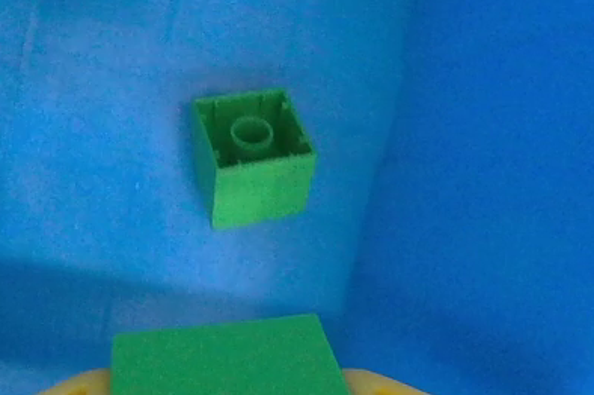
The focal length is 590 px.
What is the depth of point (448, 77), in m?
0.18
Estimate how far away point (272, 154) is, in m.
0.19
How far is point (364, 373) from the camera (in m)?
0.09
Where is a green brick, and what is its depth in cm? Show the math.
Location: (254, 150)
Opposite edges: (247, 94), (264, 219)
Span in the image = √((264 − 247)² + (219 − 94)²) = 126 px
Actual span ≈ 4.2 cm
Depth = focal length × actual span / span in the image = 590 × 4.2 / 126 = 19.7 cm
